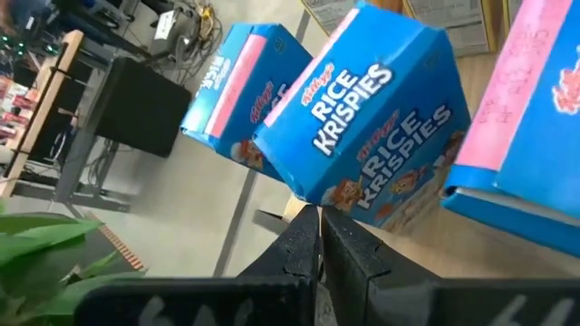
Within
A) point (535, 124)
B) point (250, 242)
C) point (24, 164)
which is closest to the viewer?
point (535, 124)

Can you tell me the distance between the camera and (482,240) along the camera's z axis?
168 millimetres

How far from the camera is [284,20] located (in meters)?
2.00

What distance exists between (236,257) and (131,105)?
4.388 feet

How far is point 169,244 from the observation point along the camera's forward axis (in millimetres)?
1987

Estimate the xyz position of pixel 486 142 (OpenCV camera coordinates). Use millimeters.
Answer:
(46, -6, 70)

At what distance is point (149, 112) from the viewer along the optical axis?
217.7 cm

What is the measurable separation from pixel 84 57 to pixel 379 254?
3.46 metres

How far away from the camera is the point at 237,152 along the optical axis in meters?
0.15

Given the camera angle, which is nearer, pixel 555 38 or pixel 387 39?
pixel 555 38

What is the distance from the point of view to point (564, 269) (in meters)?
0.14

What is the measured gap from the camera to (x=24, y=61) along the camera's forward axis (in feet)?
7.95

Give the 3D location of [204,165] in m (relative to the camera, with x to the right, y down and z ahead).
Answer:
(-0.605, -0.004, 2.012)

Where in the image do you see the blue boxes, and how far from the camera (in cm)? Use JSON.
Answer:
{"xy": [363, 118], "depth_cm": 9.4}

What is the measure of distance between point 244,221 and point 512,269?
1.54 meters

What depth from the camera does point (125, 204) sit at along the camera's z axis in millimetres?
2548

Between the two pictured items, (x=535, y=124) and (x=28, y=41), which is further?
(x=28, y=41)

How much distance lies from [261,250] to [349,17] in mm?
1488
